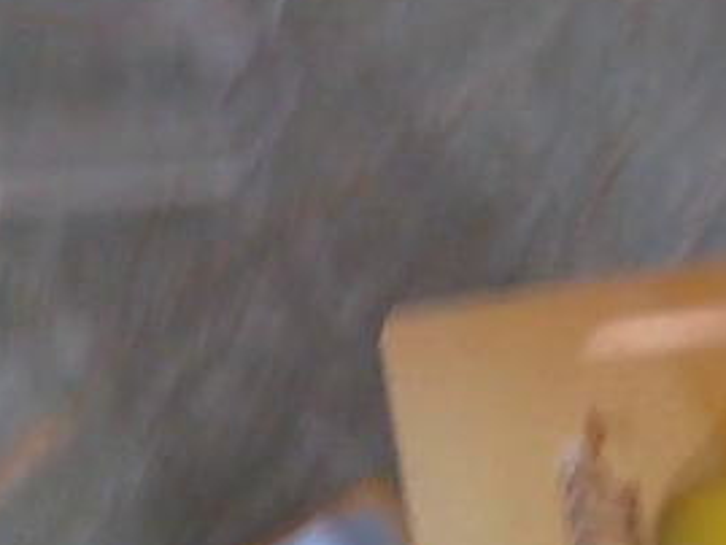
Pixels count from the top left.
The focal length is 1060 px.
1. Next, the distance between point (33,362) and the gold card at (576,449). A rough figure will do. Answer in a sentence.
It comes to 12 cm.
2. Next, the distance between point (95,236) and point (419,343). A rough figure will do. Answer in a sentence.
It comes to 11 cm.
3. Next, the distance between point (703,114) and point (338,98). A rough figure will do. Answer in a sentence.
It comes to 18 cm.
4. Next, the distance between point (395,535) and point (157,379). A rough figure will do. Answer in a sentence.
It comes to 7 cm.
